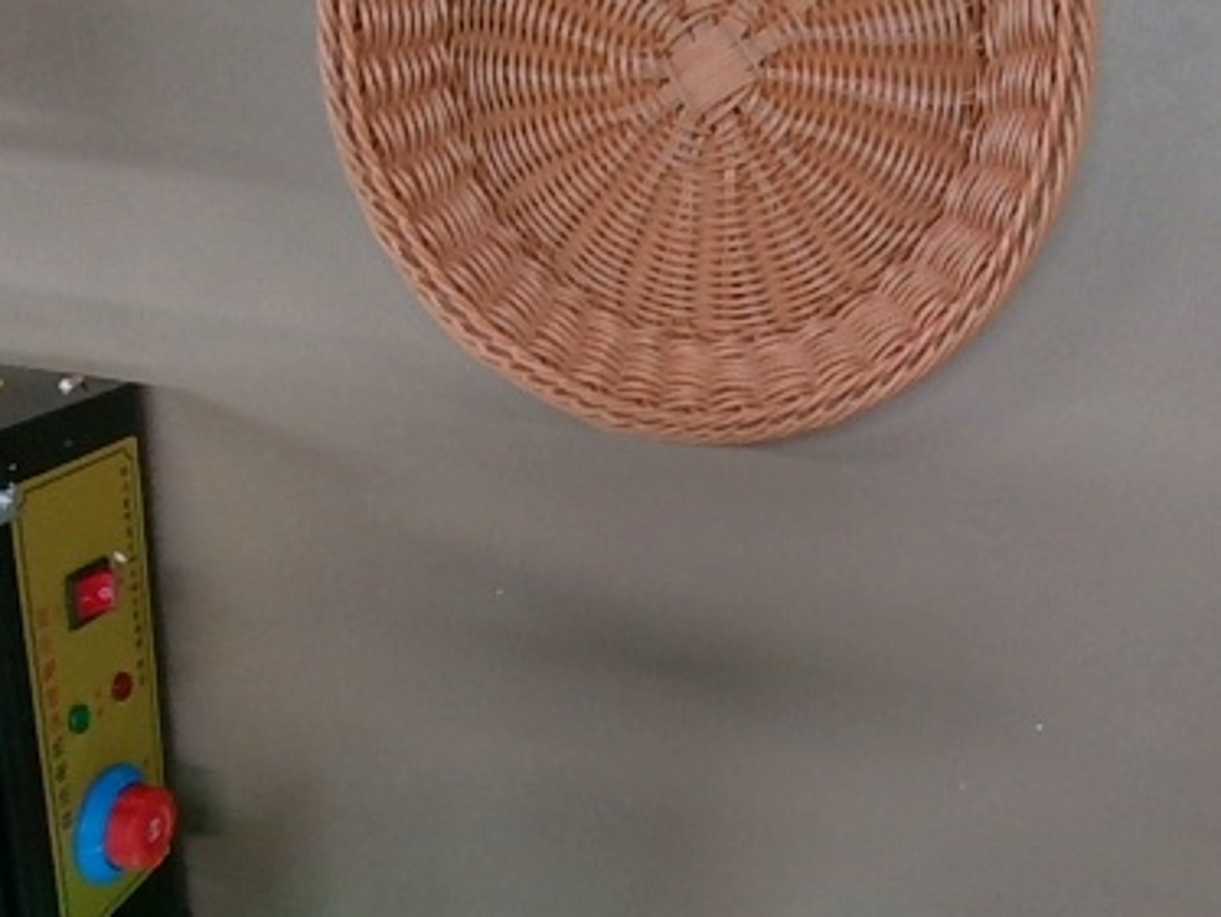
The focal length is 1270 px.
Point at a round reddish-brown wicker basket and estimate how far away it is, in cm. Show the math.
Pixel: (706, 128)
Endpoints: (341, 146), (1078, 146)
Apparent span = 1078 − 341 = 737 px
Real span ≈ 28.5 cm
Distance from the camera = focal length × real span / apparent span = 1270 × 28.5 / 737 = 49.1 cm
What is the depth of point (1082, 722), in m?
0.628
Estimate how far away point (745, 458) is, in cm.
58.7
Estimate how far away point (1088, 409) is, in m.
0.568
